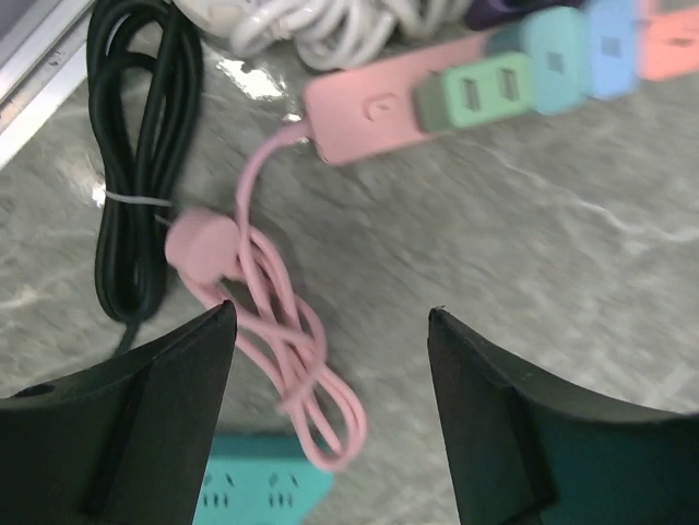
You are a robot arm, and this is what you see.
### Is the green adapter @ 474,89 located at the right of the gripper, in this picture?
Yes.

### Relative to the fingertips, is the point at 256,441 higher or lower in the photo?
Lower.

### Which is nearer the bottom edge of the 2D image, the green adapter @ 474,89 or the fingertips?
The fingertips.

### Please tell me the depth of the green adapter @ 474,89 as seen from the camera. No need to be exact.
About 181 millimetres.

